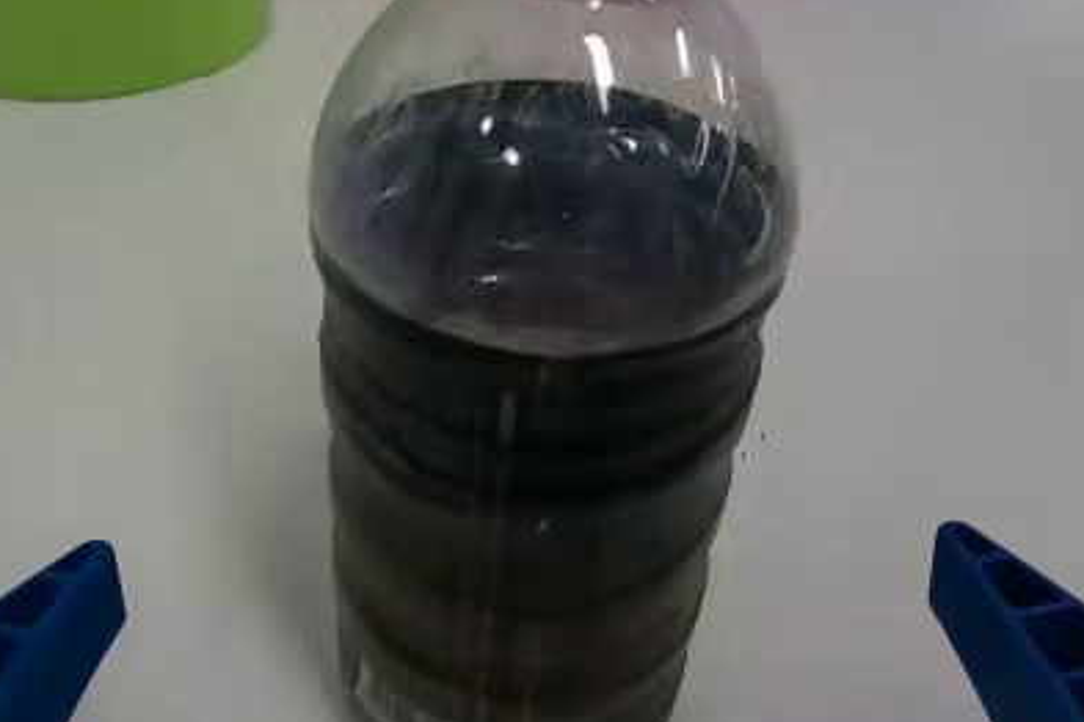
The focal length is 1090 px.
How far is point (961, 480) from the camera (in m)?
0.268
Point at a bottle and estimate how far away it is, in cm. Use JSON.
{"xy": [550, 282], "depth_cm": 12.8}
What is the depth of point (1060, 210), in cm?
37.0
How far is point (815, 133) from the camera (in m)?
0.406
